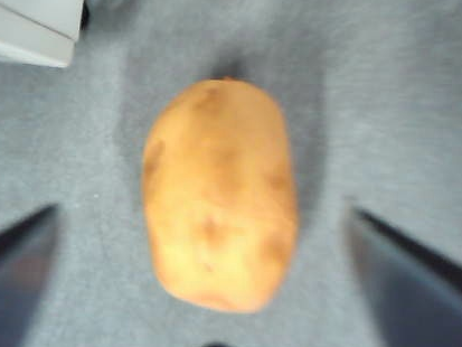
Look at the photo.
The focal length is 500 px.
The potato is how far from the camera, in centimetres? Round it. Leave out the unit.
19
